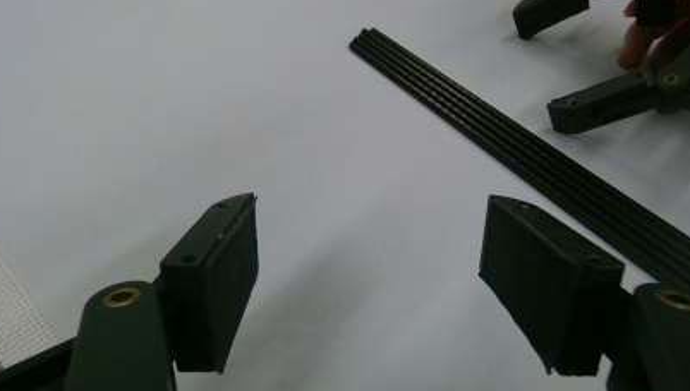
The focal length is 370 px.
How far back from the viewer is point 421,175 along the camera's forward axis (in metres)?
0.172

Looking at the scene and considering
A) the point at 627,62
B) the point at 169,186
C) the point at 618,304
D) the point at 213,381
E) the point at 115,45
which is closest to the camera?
the point at 618,304

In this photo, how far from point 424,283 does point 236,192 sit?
0.084m

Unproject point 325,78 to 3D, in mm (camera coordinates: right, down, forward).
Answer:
(-11, -62, 197)

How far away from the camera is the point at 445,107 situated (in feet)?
0.638

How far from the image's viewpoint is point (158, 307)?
0.206 feet

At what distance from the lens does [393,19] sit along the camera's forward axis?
0.234 meters

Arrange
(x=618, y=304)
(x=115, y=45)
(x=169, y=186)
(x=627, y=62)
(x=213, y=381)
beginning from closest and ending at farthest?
(x=618, y=304)
(x=213, y=381)
(x=169, y=186)
(x=115, y=45)
(x=627, y=62)

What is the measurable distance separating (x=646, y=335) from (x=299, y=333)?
3.84 inches

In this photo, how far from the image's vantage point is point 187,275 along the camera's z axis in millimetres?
67

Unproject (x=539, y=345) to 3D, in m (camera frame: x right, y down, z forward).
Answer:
(0.041, 0.031, 0.078)

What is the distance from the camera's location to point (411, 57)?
21.0cm

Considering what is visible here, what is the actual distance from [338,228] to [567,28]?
0.752ft

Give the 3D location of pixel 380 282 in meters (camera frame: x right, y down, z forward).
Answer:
(0.013, 0.033, 0.142)

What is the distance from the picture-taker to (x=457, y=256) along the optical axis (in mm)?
153

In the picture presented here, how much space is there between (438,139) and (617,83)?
0.278ft

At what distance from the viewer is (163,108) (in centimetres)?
17.1

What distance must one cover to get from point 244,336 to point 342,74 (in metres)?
0.140

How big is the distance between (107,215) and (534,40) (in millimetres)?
264

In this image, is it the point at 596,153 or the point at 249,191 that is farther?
the point at 596,153

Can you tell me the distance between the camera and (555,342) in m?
0.073

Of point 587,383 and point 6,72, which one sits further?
point 6,72

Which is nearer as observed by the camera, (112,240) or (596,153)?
(112,240)
